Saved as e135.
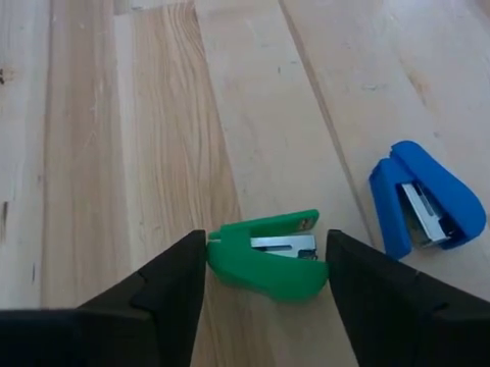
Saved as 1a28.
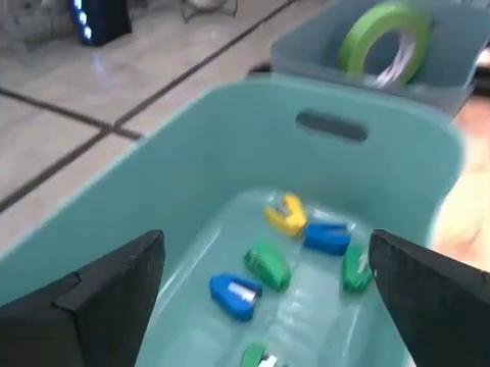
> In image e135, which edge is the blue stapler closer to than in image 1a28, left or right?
Right.
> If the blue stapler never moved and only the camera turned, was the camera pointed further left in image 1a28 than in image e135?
No.
